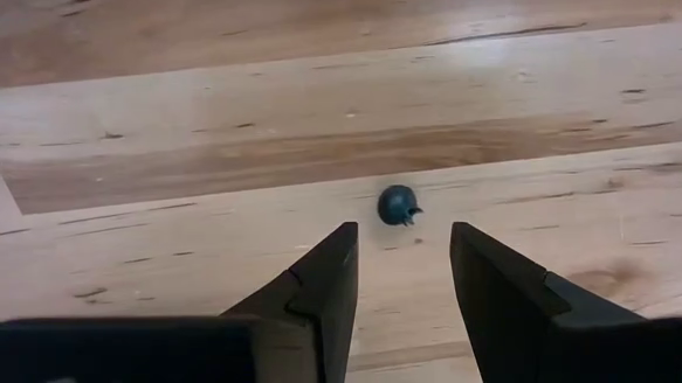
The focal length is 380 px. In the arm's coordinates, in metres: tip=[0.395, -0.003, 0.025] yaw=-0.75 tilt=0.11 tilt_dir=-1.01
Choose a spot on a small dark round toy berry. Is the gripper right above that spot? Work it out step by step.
Small dark round toy berry: at (399, 206)
Where the gripper would land: (397, 201)
Gap right in the image ≈ 0.001 m
Gap up in the image ≈ -0.002 m
Image right, in the arm's axes = (cos(yaw), sin(yaw)) = (cos(-0.75), sin(-0.75)) = (0.732, -0.682)
Image up, in the arm's axes = (-sin(yaw), cos(yaw)) = (0.682, 0.732)
Move = gap right × image right + gap up × image up = 0.001 × (0.732, -0.682) + (-0.002) × (0.682, 0.732) = (-0.001, -0.002) m
New position = tip + move = (0.395, -0.003) + (-0.001, -0.002) = (0.394, -0.005) m
Length of the move = √((-0.001)² + (-0.002)²) = 0.002 m
Lined up (within 0.02 m)? 0.002 < 0.02, so yes
